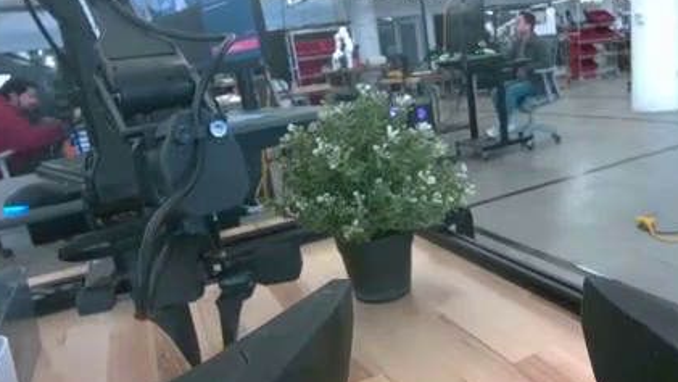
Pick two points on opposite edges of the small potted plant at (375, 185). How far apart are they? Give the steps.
Real size ≈ 14.8 cm
Opposite edges: (324, 233), (433, 133)
Size in the image = sqrt((433 - 324)^2 + (233 - 133)^2) = 148 px
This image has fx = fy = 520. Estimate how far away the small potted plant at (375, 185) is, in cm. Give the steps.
Depth = focal length * real size / size in the image = 520 * 14.8 / 148 = 52.0 cm
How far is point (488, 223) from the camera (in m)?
3.354
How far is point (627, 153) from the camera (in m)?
4.506
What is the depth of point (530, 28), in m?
5.028
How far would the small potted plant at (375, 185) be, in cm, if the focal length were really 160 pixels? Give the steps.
Depth = focal length * real size / size in the image = 160 * 14.8 / 148 = 16.0 cm
